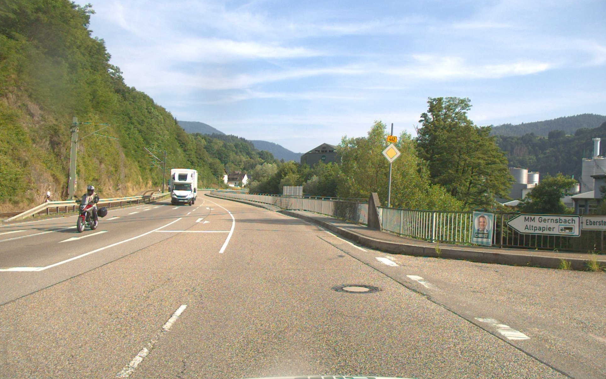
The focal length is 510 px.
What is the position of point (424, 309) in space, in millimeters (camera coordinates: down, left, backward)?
(1594, -1689, -7117)

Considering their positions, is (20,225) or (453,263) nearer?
(453,263)

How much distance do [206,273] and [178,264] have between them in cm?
158

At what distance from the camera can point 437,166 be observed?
74.2 meters

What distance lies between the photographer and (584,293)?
8.34 m

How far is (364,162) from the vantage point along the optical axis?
1029 inches

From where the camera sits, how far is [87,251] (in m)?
13.7

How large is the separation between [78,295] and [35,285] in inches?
59.5

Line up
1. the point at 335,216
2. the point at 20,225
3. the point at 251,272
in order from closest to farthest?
the point at 251,272 < the point at 20,225 < the point at 335,216

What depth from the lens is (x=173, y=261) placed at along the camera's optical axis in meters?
12.0

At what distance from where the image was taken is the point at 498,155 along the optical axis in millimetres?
76406

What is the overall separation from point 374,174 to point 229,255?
552 inches

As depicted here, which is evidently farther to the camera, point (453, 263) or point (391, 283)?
point (453, 263)

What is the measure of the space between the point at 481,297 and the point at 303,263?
468 cm

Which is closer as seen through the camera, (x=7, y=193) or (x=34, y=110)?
(x=7, y=193)

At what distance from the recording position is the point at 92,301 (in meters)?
7.34

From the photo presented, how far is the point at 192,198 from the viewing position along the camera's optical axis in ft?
180

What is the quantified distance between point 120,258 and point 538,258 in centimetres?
980

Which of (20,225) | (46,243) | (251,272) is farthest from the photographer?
(20,225)

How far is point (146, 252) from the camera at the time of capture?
13.6 meters

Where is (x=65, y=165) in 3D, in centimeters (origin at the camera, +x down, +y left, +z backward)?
(-225, 2316, -5002)

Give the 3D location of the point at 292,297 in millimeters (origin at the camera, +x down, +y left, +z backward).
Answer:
(1565, 155, -7816)

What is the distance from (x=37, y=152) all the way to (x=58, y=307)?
44.8 metres
